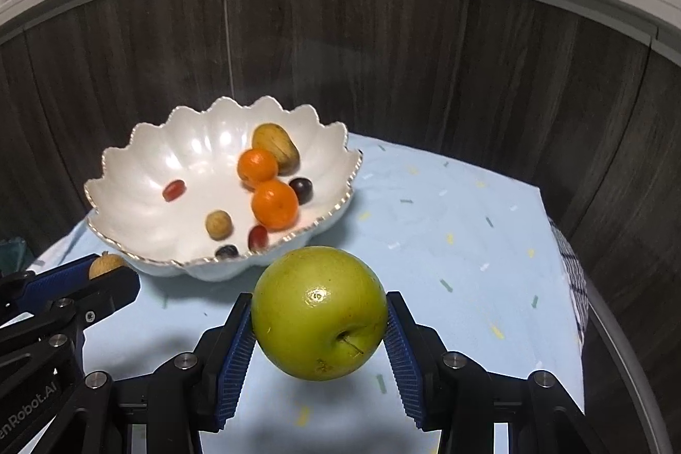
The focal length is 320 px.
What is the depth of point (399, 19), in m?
0.47
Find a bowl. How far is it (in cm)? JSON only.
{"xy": [160, 237], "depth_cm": 29.5}
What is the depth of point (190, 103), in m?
0.51
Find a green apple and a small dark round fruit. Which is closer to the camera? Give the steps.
Green apple: pixel (318, 304), depth ≈ 9.0 cm
Small dark round fruit: pixel (301, 186), depth ≈ 32.7 cm
Comparison: 9.0 < 32.7
Closer to the camera: green apple
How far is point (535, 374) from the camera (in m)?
0.06
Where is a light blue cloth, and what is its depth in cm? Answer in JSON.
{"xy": [461, 237], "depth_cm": 31.2}
